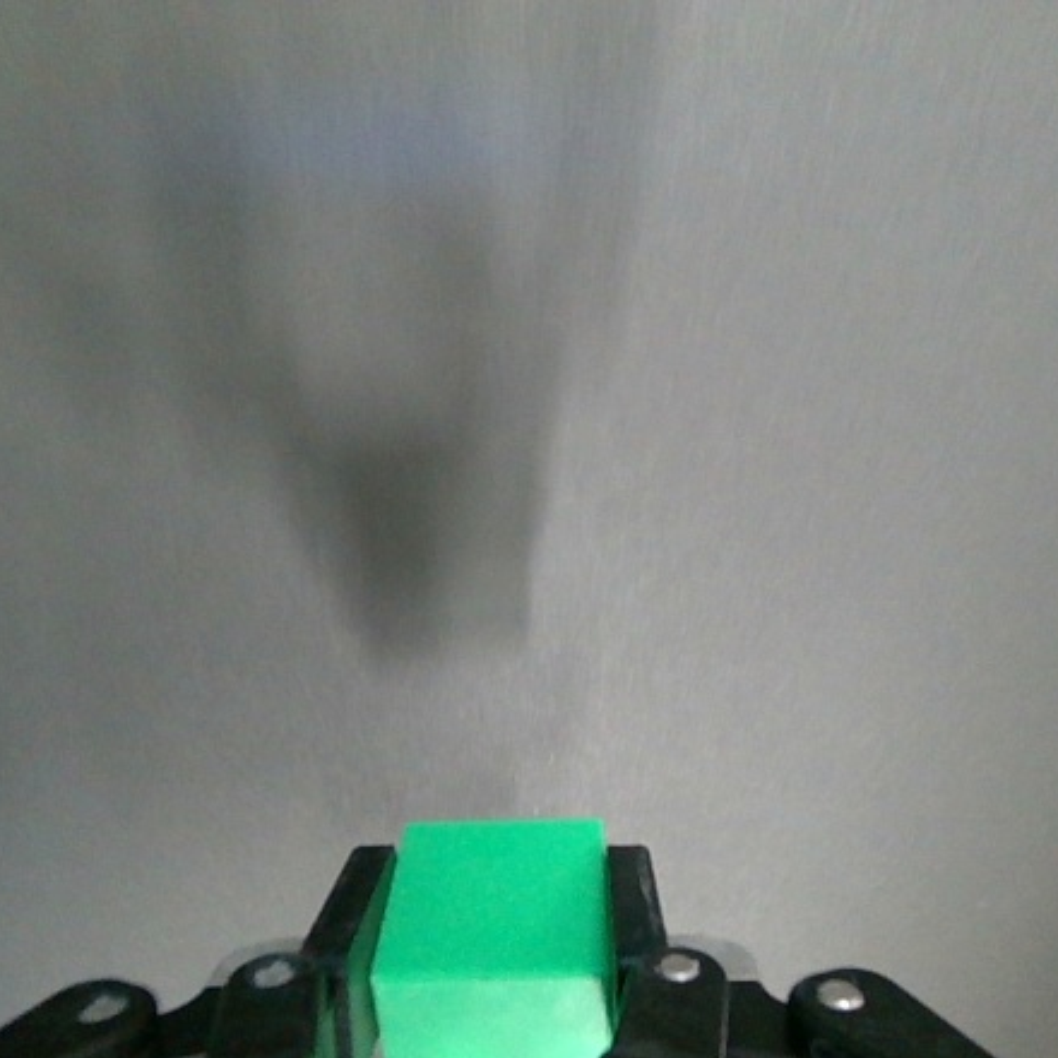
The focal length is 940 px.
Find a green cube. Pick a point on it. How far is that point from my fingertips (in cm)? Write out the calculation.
Where the fingertips would meet: at (502, 939), depth ≈ 16.4 cm
Green cube: at (491, 972), depth ≈ 12.9 cm
Forward = object depth - fingertip depth = 12.9 - 16.4 = -3.5 cm
Right of the fingertips ≈ 0.1 cm
Down from the fingertips ≈ -0.9 cm
Straight-line distance = √(forward² + right² + down²) = √((-3.5)² + 0.1² + (-0.9)²) = 3.6 cm
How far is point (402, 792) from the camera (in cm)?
22.3
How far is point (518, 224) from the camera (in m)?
0.163
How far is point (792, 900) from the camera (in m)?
0.251
